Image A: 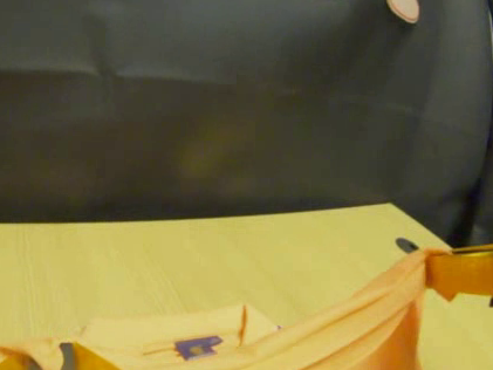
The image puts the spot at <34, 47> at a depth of 33 cm.
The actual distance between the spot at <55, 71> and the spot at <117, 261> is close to 25 cm.
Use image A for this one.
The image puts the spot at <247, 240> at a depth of 47 cm.
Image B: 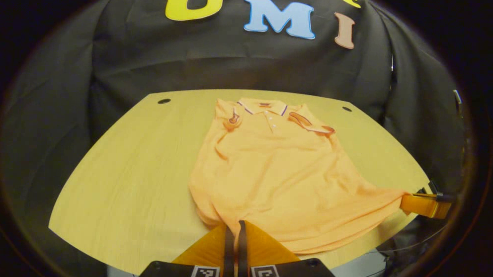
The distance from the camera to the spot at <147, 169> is 28 cm.
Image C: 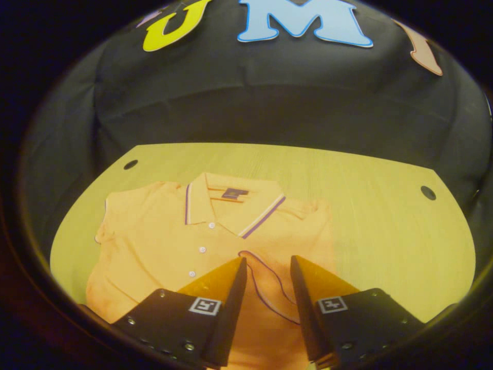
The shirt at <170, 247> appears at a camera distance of 20 cm.
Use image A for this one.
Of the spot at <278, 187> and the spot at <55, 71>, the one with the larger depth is the spot at <278, 187>.
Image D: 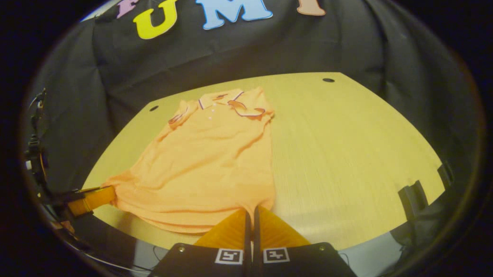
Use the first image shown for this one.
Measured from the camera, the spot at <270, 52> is 50 cm away.
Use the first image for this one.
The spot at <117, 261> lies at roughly 35 cm from the camera.
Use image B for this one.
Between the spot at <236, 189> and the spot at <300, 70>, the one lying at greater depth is the spot at <300, 70>.
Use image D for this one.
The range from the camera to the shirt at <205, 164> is 30 cm.
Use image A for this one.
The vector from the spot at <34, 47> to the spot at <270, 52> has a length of 31 cm.
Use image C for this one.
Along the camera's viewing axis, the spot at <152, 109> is 47 cm out.
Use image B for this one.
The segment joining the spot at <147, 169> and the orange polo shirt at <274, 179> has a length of 26 cm.
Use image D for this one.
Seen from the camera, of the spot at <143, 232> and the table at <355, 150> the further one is the table at <355, 150>.
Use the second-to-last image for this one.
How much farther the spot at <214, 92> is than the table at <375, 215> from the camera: 19 cm.
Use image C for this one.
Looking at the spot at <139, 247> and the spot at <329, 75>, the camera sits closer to the spot at <139, 247>.
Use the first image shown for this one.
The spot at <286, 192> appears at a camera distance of 61 cm.
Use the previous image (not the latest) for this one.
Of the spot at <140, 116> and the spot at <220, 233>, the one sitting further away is the spot at <140, 116>.
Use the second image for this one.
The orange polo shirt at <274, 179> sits 28 cm from the camera.
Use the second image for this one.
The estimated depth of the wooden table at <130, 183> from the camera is 24 cm.
